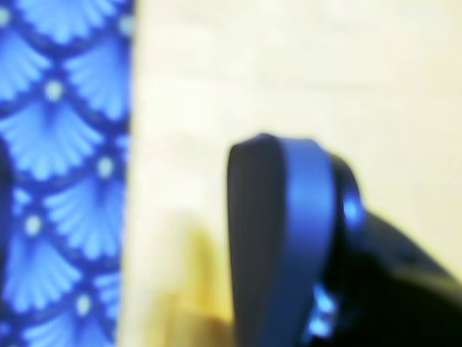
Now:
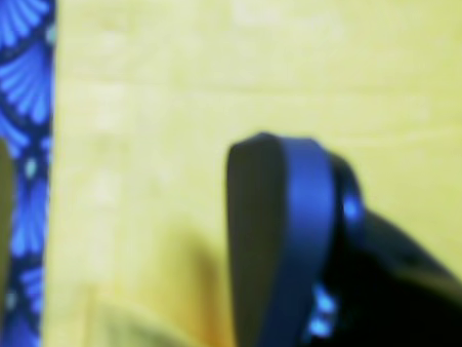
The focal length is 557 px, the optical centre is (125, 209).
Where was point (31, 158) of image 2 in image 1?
[105, 157]
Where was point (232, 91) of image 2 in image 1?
[325, 90]
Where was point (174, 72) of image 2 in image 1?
[263, 68]
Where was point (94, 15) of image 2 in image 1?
[178, 5]
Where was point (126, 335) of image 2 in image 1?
[207, 343]
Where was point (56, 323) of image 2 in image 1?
[134, 331]
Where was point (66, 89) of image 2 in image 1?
[146, 84]
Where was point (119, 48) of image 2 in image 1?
[203, 42]
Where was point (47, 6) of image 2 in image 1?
out of view
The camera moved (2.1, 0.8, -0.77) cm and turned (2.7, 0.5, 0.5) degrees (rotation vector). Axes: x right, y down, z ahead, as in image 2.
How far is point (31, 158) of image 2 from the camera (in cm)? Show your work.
In image 1: (105, 157)
Lens distortion: small
Corrected for the turn = (105, 157) rotated by (-2.7, -0.5, -0.5) degrees = (100, 184)
Disparity in x = 100 - 31 = 69 px
Pixels from centre = 100 - 125 = -25 px
Depth = (focal length * move right - pixels from centre * move ahead) / disparity = (557 * 2.1 - (-25) * (-0.77)) / 69 = (1169.7 - 19.25) / 69 = 1150.45 / 69 = 16.7 cm
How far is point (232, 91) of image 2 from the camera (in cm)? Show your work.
In image 1: (325, 90)
Lens distortion: small
Corrected for the turn = (325, 90) rotated by (-2.7, -0.5, -0.5) degrees = (317, 116)
Disparity in x = 317 - 232 = 85 px
Pixels from centre = 317 - 125 = 192 px
Depth = (focal length * move right - pixels from centre * move ahead) / disparity = (557 * 2.1 - 192 * (-0.77)) / 85 = (1169.7 - (-147.84)) / 85 = 1317.54 / 85 = 15.5 cm
